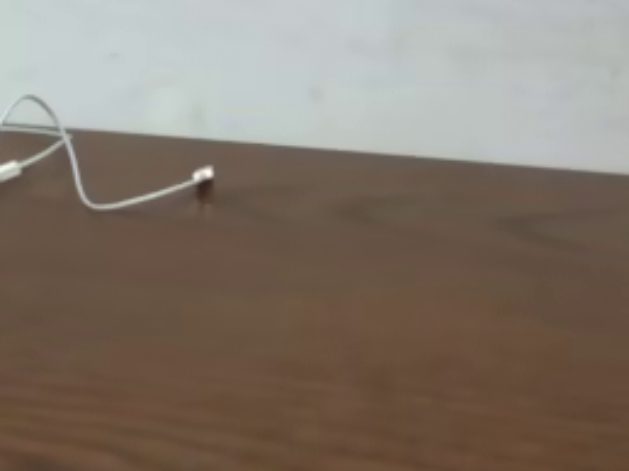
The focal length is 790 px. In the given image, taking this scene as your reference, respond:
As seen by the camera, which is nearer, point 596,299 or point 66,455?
point 66,455

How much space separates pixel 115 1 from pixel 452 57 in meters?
0.245

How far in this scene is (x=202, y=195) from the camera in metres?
0.530

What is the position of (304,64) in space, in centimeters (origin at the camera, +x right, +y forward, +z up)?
(-0.8, 58.3, 12.4)

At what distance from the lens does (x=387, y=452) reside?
340 millimetres

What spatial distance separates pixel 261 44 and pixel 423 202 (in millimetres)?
163

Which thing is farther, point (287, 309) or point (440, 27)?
point (440, 27)

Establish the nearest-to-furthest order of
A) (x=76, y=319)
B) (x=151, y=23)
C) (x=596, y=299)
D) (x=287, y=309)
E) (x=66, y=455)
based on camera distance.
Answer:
(x=66, y=455) < (x=76, y=319) < (x=287, y=309) < (x=596, y=299) < (x=151, y=23)

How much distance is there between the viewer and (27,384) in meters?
0.350

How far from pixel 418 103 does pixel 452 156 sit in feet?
0.172

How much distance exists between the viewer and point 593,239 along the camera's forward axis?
537 mm

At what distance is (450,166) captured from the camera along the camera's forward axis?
619 millimetres

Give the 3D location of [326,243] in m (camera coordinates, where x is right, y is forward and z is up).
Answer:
(0.006, 0.492, -0.006)

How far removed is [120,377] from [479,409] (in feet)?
0.554

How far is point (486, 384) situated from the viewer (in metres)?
0.389

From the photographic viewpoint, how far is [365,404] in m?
0.366

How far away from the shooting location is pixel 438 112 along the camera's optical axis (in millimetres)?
603

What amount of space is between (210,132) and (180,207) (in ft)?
0.371

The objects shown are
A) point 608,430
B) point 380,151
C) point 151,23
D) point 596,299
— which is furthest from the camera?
point 380,151

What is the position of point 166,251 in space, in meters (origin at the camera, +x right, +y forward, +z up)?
(-0.088, 0.462, -0.010)

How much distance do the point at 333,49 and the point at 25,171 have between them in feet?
0.770

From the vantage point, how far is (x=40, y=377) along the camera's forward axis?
1.162ft
